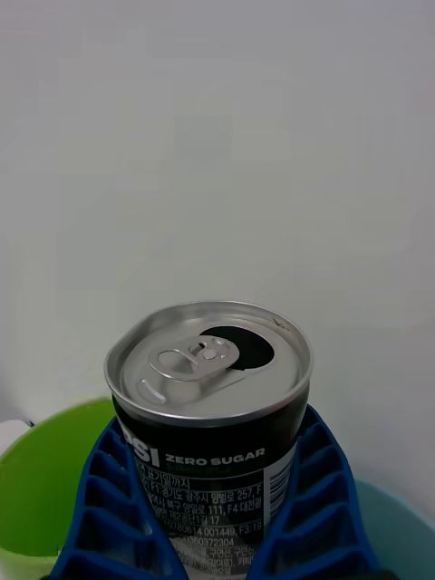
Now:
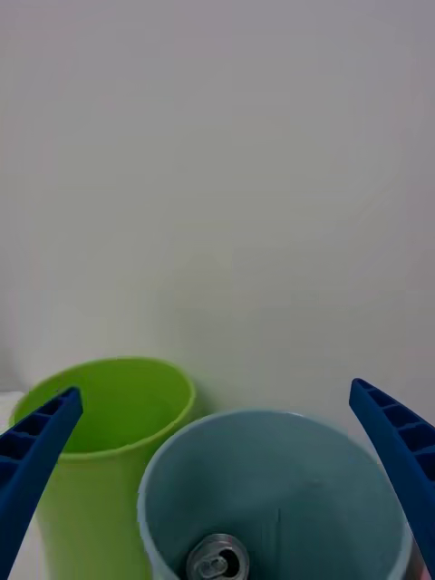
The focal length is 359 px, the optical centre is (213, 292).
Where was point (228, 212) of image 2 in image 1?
[223, 223]
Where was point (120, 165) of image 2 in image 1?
[88, 171]
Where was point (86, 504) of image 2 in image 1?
out of view
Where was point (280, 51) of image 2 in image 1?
[276, 2]
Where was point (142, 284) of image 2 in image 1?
[128, 309]
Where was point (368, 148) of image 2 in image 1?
[411, 128]
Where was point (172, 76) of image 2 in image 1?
[138, 54]
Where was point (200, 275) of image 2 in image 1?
[195, 299]
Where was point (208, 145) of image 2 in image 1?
[191, 139]
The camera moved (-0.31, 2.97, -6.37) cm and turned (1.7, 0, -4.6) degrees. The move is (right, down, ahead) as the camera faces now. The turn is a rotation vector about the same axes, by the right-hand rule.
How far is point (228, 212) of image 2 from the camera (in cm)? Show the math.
In image 1: (223, 223)
Lens distortion: small
Corrected for the turn = (223, 223) rotated by (-1.7, 0, 4.6) degrees = (228, 235)
Parallax in y = 235 - 212 = 23 px
Pixels from centre = 235 - 292 = -57 px
Depth = (focal length * move down - pixels from centre * move ahead) / parallax = (359 * 2.97 - (-57) * (-6.37)) / 23 = (1066.23 - 363.09) / 23 = 703.14 / 23 = 30.6 cm
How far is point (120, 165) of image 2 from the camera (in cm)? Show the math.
In image 1: (88, 171)
Lens distortion: small
Corrected for the turn = (88, 171) rotated by (-1.7, 0, 4.6) degrees = (99, 173)
Parallax in x = 99 - 120 = -21 px
Pixels from centre = 99 - 213 = -114 px
Depth = (focal length * move right - pixels from centre * move ahead) / parallax = (359 * (-0.31) - (-114) * (-6.37)) / (-21) = (-111.29 - 726.18) / (-21) = -837.47 / (-21) = 39.9 cm
